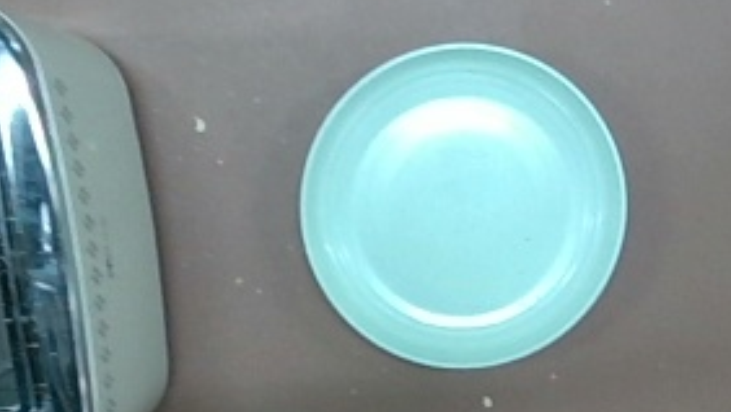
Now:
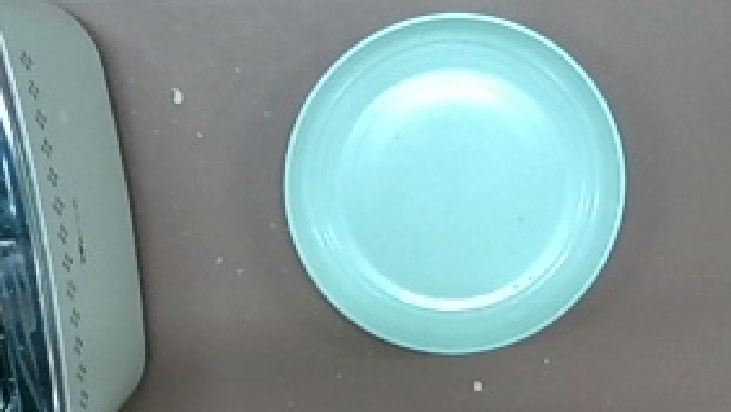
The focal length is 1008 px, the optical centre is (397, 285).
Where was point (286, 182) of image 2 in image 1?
[302, 206]
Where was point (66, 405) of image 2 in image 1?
[94, 411]
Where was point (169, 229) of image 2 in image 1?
[191, 250]
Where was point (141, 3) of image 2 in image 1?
[165, 37]
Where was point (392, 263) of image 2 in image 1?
[404, 281]
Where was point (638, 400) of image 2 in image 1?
out of view
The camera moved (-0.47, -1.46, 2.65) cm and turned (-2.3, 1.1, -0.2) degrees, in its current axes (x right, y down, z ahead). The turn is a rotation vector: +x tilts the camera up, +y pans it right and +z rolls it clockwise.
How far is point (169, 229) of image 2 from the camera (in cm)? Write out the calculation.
Same point in image 1: (191, 250)
Lens distortion: small
Without the rotation = (191, 250) rotated by (2.3, -1.1, 0.2) degrees = (170, 208)
Parallax in y = 208 - 229 = -21 px
Pixels from centre = 208 - 285 = -77 px
Depth = (focal length * move down - pixels from centre * move ahead) / parallax = (1008 * (-1.46) - (-77) * 2.65) / (-21) = (-1471.68 - (-204.05)) / (-21) = -1267.63 / (-21) = 60.4 cm
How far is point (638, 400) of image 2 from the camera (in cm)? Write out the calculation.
Same point in image 1: out of view, so can't triangulate
Estimated depth ~ 63.8 cm
